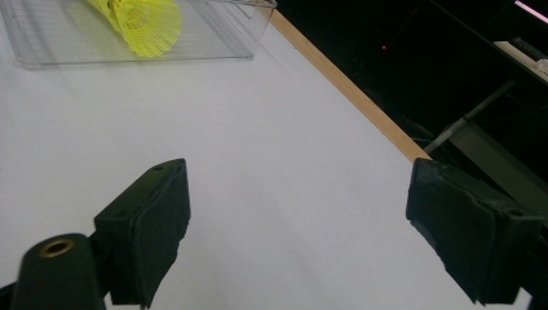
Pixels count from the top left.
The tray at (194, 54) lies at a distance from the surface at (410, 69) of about 1712 millimetres.
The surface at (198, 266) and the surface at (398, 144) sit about 357 millimetres from each other.
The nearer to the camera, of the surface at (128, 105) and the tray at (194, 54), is the surface at (128, 105).
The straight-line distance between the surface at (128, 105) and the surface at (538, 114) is 1683 millimetres.
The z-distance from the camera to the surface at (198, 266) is 190 millimetres.
